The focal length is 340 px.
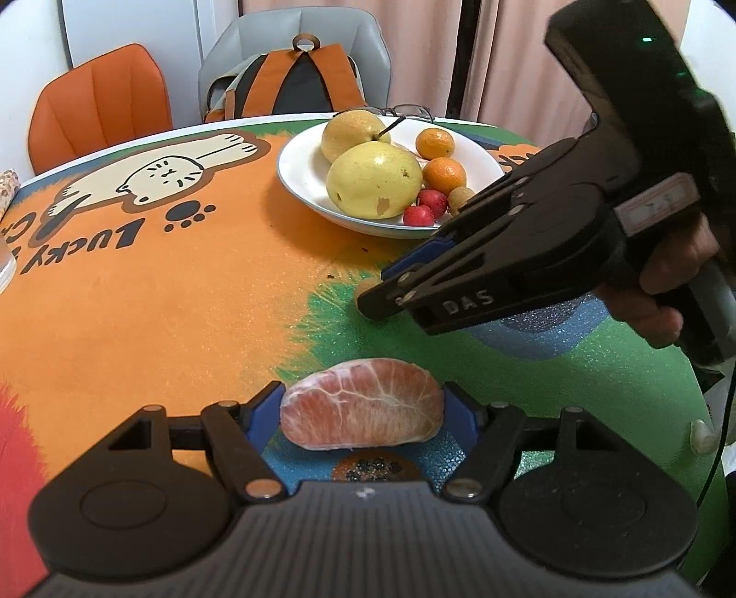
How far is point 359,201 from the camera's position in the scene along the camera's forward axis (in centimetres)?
24.0

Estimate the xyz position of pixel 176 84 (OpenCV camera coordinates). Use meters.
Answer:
(-0.568, -0.674, 0.761)

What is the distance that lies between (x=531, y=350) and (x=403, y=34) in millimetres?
1483

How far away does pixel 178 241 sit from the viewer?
0.265 m

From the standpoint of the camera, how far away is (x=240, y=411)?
0.107 m

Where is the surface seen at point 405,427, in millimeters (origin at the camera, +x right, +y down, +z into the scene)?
(18, 53, 143)

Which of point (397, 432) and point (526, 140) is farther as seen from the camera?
point (526, 140)

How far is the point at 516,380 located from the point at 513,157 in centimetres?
32.9

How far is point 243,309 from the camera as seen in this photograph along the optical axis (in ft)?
0.734

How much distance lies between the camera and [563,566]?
0.034m

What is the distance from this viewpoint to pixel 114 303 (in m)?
0.221

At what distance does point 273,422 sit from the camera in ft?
0.424

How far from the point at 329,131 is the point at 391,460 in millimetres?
267

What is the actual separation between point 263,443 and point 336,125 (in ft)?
0.857

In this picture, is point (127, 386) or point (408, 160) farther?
point (408, 160)

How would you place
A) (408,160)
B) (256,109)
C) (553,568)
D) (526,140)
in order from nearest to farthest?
(553,568)
(408,160)
(526,140)
(256,109)

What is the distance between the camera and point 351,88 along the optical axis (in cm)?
60.5

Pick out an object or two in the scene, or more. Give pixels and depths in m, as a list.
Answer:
- table mat [138,322]: 0.212 m
